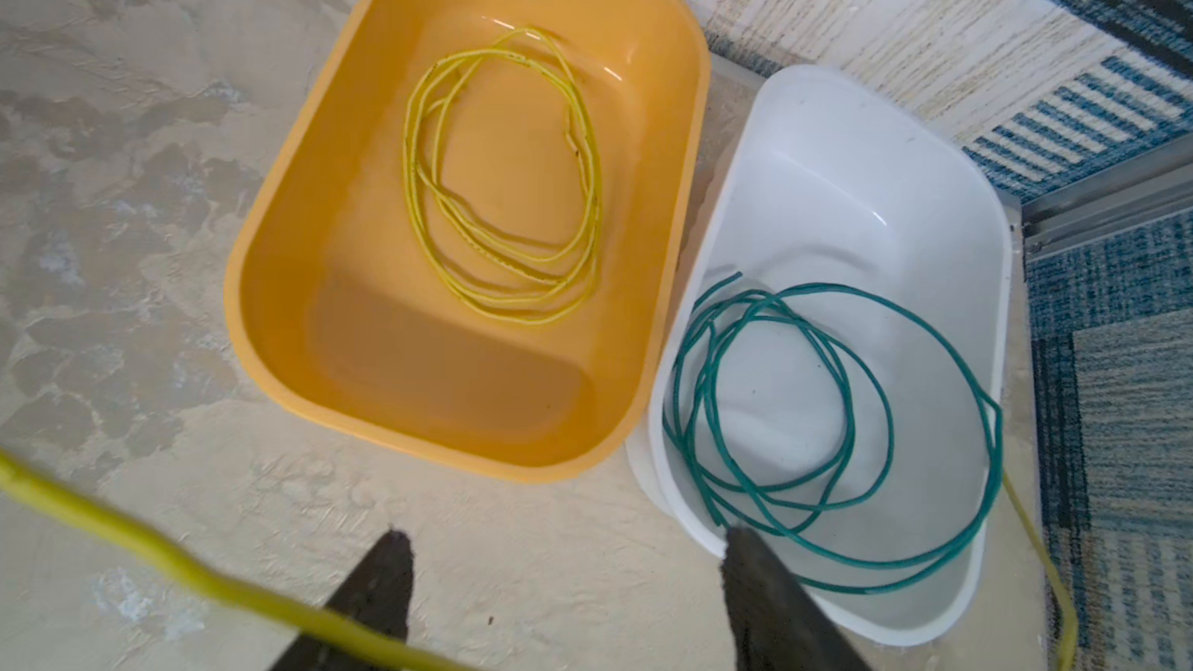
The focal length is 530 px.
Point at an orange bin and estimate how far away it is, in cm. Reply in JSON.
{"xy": [363, 346], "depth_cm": 24.9}
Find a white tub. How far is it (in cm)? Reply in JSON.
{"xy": [845, 197], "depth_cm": 34.3}
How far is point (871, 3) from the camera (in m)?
0.333
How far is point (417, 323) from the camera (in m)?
0.259
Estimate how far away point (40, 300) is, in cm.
22.5
